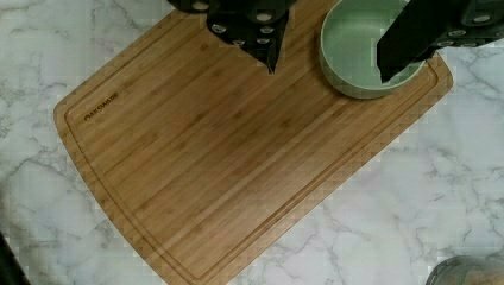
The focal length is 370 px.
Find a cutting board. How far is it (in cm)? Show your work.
Position in the image: (238, 154)
Edge pixels: (169, 16), (325, 196)
Apparent span = sqrt((325 - 169)^2 + (196 - 16)^2) = 238 px
Physical span: about 29.3 cm
Distance = focal length * physical span / apparent span = 370 * 29.3 / 238 = 45.6 cm
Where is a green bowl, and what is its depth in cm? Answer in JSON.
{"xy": [356, 54], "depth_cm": 43.4}
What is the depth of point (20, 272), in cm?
35.0
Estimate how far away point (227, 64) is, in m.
0.444
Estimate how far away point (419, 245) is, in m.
0.413
